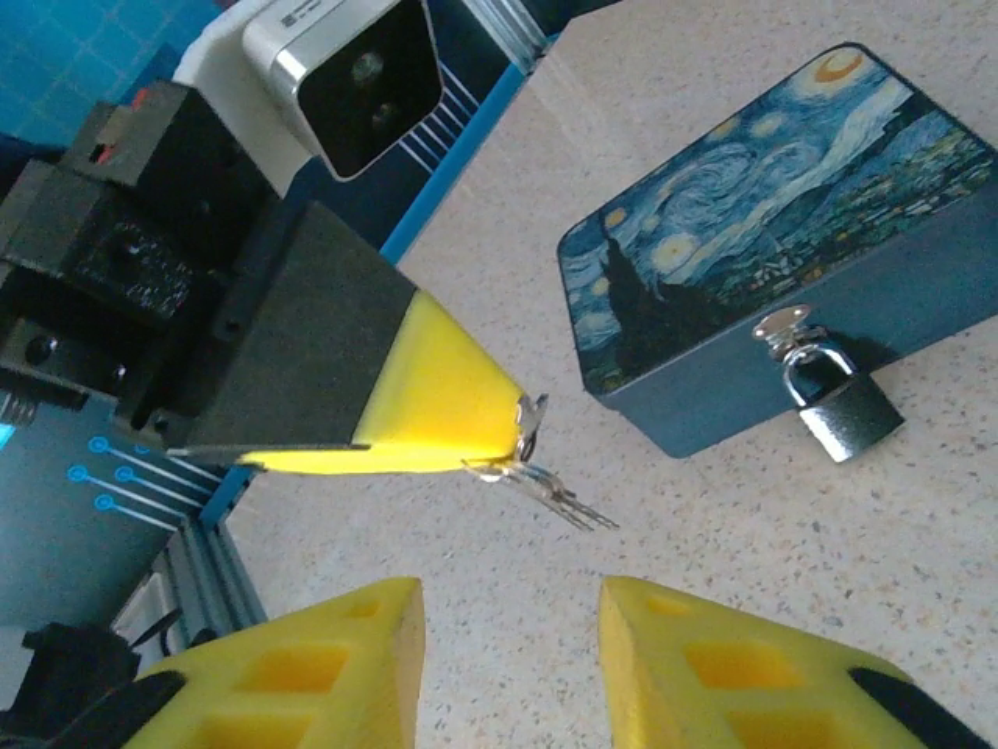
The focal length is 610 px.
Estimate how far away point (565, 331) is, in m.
0.434
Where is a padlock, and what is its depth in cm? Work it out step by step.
Position in the image: (853, 417)
Endpoints: (797, 347), (872, 445)
Size in pixels = √((872 - 797)² + (445 - 347)²) = 123 px
Real size ≈ 5.1 cm
Depth = focal length · real size / size in pixels = 610 · 5.1 / 123 = 25.3 cm
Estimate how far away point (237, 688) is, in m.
0.062
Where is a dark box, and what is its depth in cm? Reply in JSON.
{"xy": [844, 198], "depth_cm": 24.0}
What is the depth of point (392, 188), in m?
0.769
